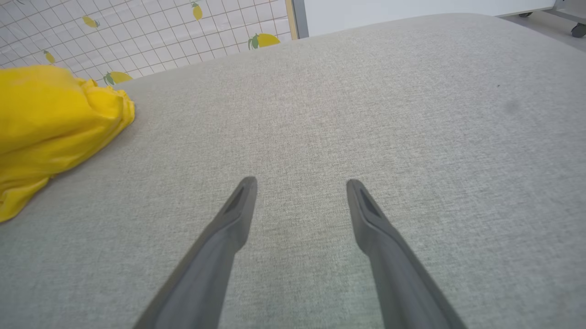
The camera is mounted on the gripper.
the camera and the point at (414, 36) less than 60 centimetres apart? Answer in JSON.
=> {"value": true}
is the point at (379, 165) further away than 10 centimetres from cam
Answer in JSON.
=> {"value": true}
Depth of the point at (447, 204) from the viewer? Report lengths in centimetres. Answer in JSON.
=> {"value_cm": 12.6}
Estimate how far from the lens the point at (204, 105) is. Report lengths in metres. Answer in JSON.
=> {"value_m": 0.239}
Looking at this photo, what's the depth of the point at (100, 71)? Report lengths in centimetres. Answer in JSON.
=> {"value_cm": 83.8}
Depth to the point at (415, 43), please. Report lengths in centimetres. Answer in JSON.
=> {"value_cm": 26.7}
